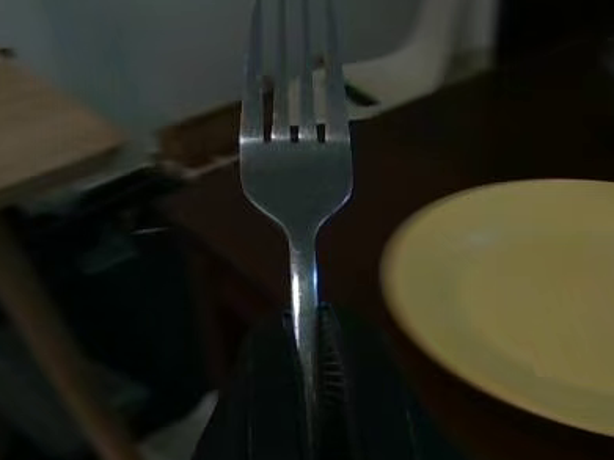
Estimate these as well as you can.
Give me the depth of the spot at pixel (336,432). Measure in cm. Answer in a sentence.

The spot at pixel (336,432) has a depth from the camera of 8.0 cm.

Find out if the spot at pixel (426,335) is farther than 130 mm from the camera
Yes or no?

yes

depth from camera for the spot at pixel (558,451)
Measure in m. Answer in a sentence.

Measured from the camera, the spot at pixel (558,451) is 0.245 m away.

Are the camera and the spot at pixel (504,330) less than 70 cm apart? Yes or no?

yes

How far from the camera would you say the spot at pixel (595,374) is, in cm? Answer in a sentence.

In camera coordinates, the spot at pixel (595,374) has a depth of 26.9 cm.

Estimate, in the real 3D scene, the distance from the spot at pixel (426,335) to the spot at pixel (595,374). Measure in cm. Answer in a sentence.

The distance separating the spot at pixel (426,335) and the spot at pixel (595,374) is roughly 6.7 cm.

